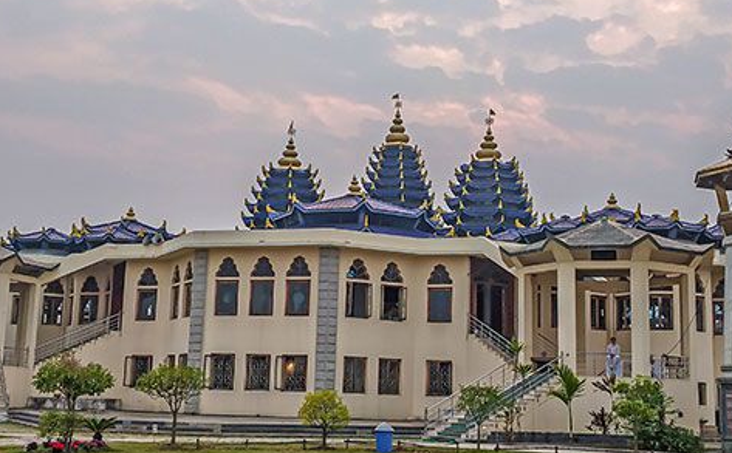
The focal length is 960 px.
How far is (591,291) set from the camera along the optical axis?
105ft

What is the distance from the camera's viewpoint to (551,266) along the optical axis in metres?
27.6

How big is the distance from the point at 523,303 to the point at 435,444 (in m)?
7.02

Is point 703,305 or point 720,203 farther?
point 703,305

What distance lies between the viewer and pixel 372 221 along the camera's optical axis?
32.8m

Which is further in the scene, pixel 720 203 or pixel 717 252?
pixel 717 252

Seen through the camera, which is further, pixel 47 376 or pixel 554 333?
pixel 554 333

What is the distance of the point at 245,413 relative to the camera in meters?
29.4

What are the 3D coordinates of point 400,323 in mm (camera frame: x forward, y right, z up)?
(30751, 1079, -3116)

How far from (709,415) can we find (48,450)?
63.3 feet

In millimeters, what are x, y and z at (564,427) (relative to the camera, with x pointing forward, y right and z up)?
(26156, 5316, -5418)

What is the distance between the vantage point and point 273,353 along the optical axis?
97.5 ft

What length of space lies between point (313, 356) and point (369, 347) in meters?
1.88

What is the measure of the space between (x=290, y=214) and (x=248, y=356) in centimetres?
596

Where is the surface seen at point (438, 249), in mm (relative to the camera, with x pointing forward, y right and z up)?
(30866, 2311, -745)

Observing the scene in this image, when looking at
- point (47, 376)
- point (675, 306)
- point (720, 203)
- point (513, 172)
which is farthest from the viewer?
point (513, 172)

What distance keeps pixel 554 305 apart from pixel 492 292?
2.05m

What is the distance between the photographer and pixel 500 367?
29.3 meters

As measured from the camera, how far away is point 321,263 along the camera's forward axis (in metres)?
29.7

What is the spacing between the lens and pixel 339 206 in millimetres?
32681

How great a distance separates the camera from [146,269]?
110 ft

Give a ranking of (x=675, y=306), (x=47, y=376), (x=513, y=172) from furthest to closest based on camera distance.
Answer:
(x=513, y=172)
(x=675, y=306)
(x=47, y=376)

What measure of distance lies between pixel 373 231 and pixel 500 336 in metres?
5.48
